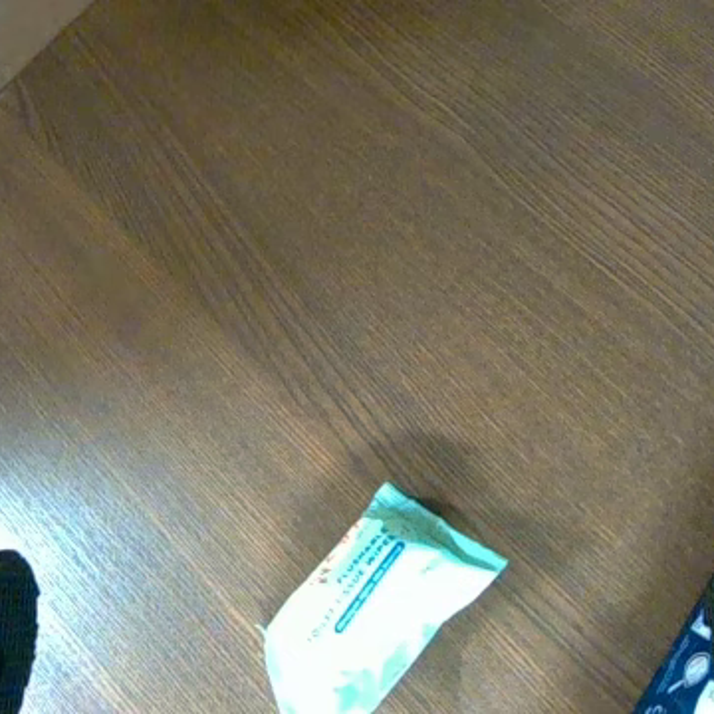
How far does the TCP still need to travel forward to reach the level of the pale green wipes pack, in centimetres? No need to be exact. -> 15
